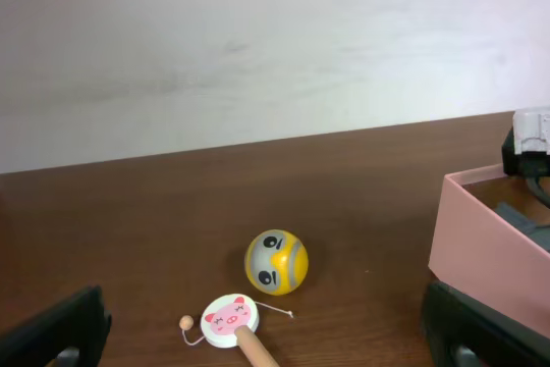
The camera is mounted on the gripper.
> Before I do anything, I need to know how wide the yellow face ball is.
Best guess: 0.055 m.
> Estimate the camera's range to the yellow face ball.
That's 0.281 m.
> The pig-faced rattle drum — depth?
0.281 m or so.
